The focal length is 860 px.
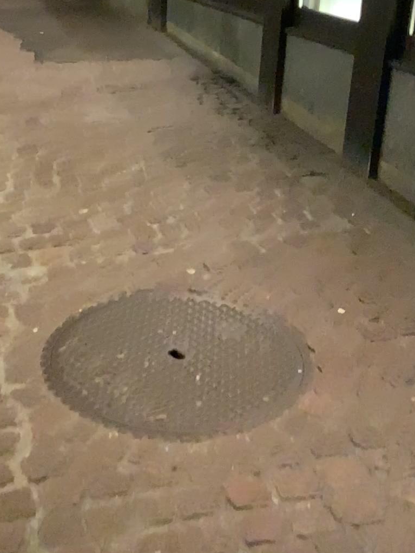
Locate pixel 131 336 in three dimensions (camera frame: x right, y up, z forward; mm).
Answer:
(-214, -170, 2455)

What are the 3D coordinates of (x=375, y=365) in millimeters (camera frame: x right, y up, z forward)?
(450, -236, 2375)

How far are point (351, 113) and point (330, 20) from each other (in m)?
0.58

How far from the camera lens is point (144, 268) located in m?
2.83

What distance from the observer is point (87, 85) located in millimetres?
4803

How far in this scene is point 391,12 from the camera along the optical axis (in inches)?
136

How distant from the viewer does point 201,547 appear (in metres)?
1.75

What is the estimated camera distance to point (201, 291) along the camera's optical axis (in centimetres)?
270

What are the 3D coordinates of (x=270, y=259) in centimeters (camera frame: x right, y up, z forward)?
(21, 6, 291)

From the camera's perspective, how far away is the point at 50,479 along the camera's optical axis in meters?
1.90

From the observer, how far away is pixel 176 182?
3525 millimetres

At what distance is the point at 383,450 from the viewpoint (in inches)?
80.7

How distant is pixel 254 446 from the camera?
2.04 metres
